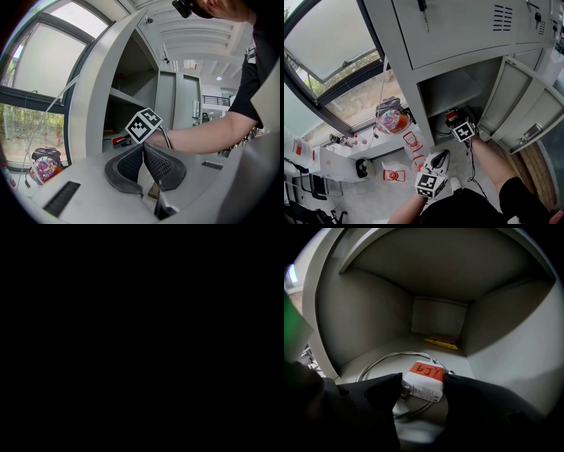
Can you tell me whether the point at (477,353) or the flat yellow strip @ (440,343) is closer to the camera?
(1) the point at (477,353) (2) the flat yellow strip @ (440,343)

1

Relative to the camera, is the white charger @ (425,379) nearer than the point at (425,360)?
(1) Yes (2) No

1

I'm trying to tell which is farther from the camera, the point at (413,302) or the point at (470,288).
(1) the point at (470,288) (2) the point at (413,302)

2

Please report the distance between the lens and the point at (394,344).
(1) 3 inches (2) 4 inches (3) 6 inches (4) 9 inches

4

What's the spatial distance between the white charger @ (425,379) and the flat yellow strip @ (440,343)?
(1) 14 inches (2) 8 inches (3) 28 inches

2

